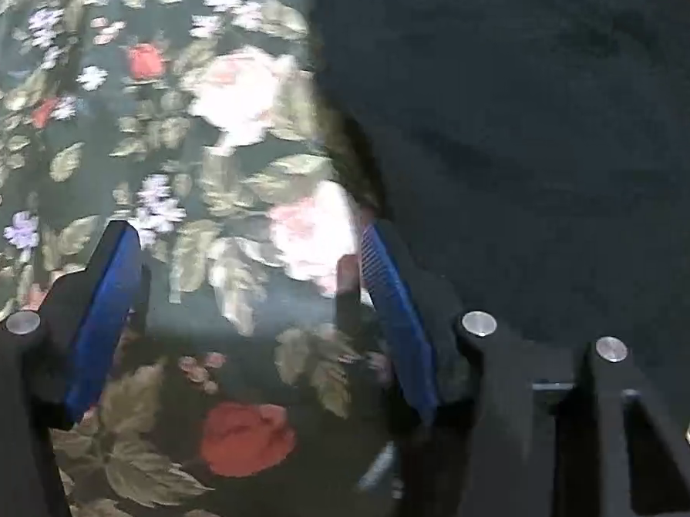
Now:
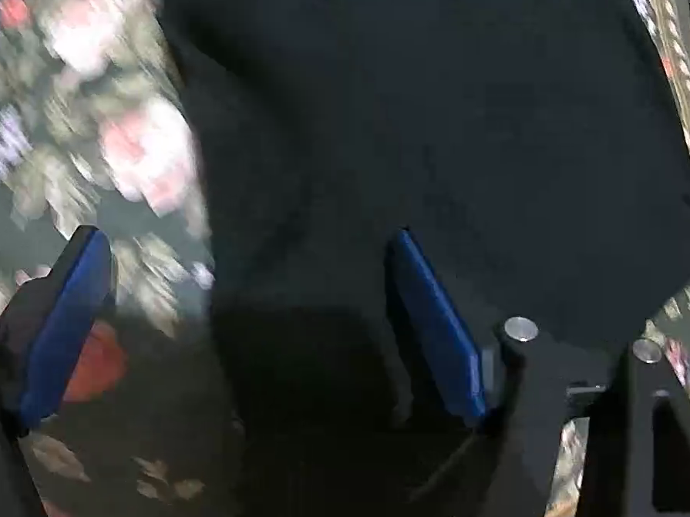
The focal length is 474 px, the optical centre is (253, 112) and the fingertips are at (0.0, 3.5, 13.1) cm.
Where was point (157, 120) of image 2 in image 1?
[328, 202]
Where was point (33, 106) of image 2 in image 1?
[180, 172]
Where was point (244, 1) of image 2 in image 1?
[395, 73]
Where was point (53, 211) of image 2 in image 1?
[215, 288]
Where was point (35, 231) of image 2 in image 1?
[191, 305]
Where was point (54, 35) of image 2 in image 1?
[197, 93]
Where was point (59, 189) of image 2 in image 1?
[220, 265]
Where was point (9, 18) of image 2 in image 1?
[143, 68]
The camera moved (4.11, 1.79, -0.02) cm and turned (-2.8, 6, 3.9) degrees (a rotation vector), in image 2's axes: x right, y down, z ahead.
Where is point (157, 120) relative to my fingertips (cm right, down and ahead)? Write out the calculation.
In image 1: (328, 202)
Lens distortion: small
With the camera's turn undone = (328, 202) rotated by (2.8, -6, -3.9) degrees = (282, 174)
Parallax in x = 282 - 157 = 125 px
Pixels from centre = 282 - 253 = 29 px
Depth = (focal length * move right - pixels from centre * move ahead) / parallax = (474 * 4.11 - 29 * (-0.02)) / 125 = (1948.14 - (-0.58)) / 125 = 1948.72 / 125 = 15.6 cm
Right of the camera = (x - centre x) * depth / focal length = (157 - 253) * 15.6 / 474 = -3.2 cm
Down from the camera = (y - centre y) * depth / focal length = (120 - 112) * 15.6 / 474 = 0.3 cm
Offset = (right, down, depth) - fingertips = (-3.2, 0.3, 15.6) - (0.0, 3.5, 13.1) = (-3.2, -3.2, 2.5) cm
Between the fingers? no
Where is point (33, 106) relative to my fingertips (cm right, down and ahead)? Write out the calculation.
In image 1: (180, 172)
Lens distortion: too large to triangulate
Depth by eye: about 16.5 cm
Right of the camera: about -8.3 cm
Down from the camera: about -0.2 cm
Offset = (right, down, depth) - fingertips = (-8.3, -0.2, 16.5) - (0.0, 3.5, 13.1) = (-8.3, -3.7, 3.4) cm
Between the fingers? no
